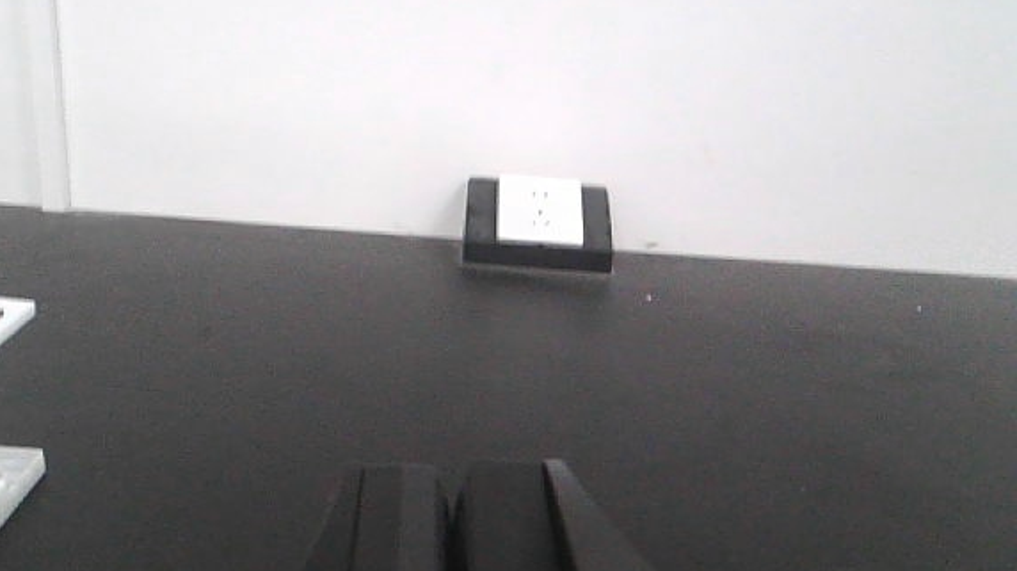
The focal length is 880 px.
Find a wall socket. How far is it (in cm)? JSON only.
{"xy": [537, 209], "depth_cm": 86.5}
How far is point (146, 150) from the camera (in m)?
0.921
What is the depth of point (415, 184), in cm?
93.3
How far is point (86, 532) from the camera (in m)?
0.411
